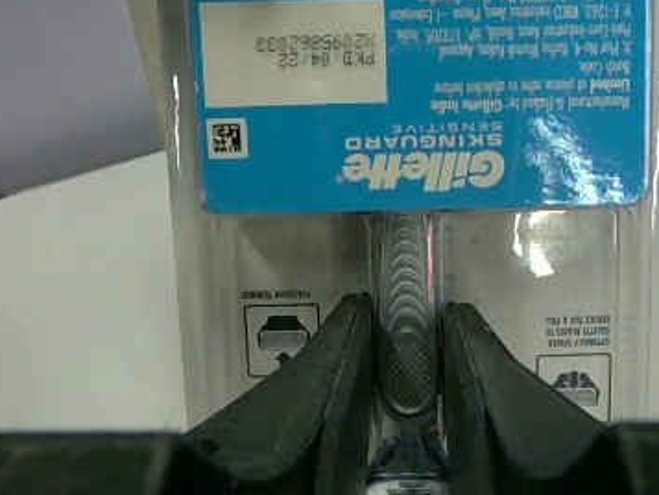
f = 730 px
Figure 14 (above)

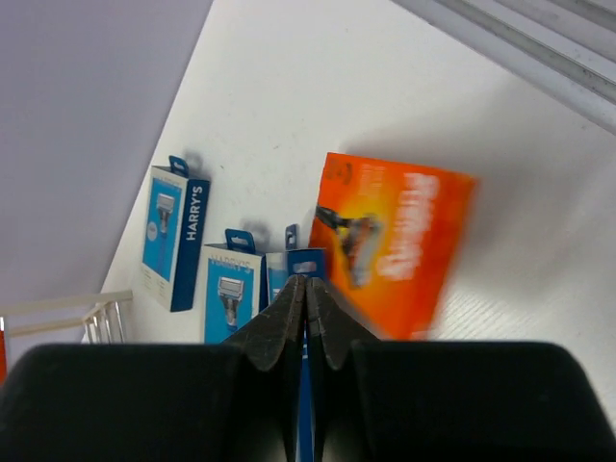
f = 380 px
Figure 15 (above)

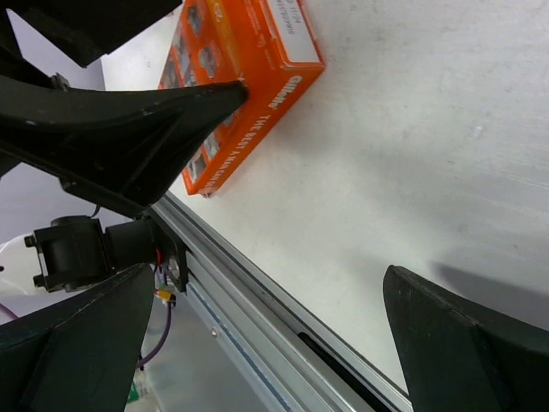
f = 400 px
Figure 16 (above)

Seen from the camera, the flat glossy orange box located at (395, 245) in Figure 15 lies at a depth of 0.290 meters.
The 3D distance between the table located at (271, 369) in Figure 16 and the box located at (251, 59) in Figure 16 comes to 0.233 meters.
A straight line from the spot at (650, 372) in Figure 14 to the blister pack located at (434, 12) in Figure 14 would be 0.089 meters long.
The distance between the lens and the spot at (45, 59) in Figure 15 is 0.455 meters.
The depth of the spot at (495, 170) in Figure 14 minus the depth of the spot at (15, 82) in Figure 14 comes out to -0.560 meters.
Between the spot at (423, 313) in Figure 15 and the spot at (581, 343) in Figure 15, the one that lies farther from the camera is the spot at (423, 313) in Figure 15.
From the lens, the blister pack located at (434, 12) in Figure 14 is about 0.120 meters away.
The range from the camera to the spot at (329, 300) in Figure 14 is 0.156 meters.
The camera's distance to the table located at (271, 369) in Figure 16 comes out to 0.310 meters.
